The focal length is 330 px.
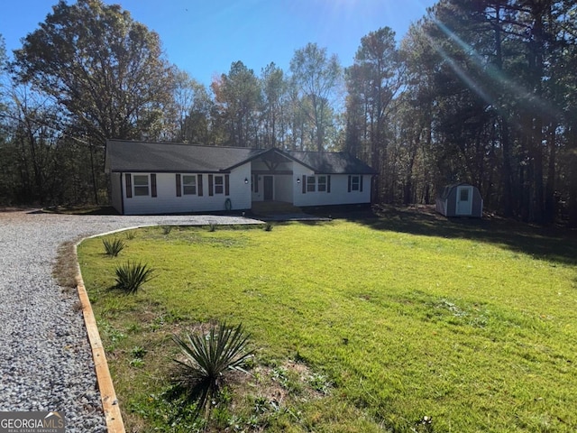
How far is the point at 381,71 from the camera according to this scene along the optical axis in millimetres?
26297

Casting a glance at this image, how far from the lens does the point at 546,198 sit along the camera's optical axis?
1870 centimetres

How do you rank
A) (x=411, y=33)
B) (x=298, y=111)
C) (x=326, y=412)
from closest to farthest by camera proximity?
1. (x=326, y=412)
2. (x=411, y=33)
3. (x=298, y=111)

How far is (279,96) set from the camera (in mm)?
34406

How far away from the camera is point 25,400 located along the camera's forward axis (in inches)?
96.7

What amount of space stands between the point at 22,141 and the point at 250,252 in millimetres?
24246

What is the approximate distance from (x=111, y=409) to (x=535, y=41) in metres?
21.7

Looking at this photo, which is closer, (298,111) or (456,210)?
(456,210)

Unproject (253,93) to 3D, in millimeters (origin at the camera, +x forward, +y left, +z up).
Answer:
(32875, 3422, 12134)

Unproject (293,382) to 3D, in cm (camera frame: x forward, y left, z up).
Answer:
(289, -4, -143)

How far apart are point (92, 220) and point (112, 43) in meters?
16.9

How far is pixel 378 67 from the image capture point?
26.2 m

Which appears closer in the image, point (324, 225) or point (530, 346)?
point (530, 346)

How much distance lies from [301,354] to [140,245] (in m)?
6.85

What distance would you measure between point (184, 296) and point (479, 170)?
85.8ft

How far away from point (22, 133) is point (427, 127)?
3013cm

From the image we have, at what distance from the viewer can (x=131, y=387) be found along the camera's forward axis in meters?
2.72

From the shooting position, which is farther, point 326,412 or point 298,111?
point 298,111

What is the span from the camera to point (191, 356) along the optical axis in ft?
9.52

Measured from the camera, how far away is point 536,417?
2502mm

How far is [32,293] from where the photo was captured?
4.75 m

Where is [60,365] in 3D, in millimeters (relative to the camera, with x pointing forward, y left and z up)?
(2912, 1988, -1303)

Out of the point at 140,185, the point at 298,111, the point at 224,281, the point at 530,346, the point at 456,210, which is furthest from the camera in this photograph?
the point at 298,111
